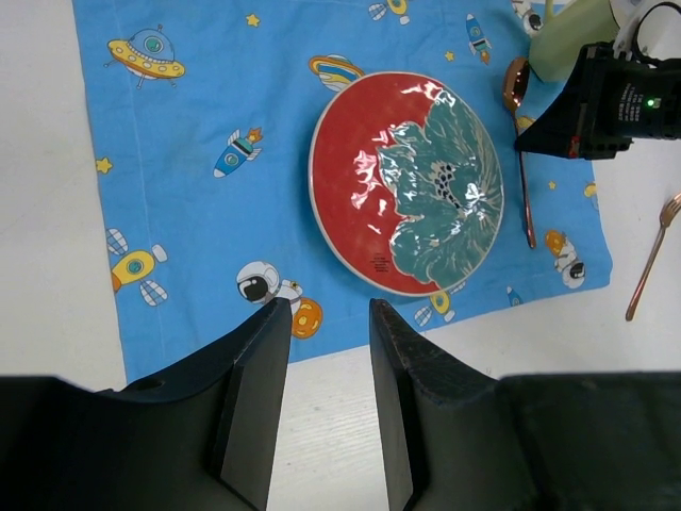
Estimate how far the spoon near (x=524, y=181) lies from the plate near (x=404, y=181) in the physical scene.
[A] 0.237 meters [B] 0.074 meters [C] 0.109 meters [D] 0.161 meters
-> D
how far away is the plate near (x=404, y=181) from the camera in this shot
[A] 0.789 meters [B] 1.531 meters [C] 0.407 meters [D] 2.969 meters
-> C
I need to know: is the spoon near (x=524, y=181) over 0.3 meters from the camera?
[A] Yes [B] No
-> A
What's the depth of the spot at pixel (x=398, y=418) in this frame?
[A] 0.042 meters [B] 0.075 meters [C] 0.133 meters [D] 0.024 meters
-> B
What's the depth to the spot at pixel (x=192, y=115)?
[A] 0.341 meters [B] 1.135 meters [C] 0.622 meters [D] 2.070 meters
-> A
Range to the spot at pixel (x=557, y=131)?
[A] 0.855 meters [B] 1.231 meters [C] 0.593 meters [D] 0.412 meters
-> D
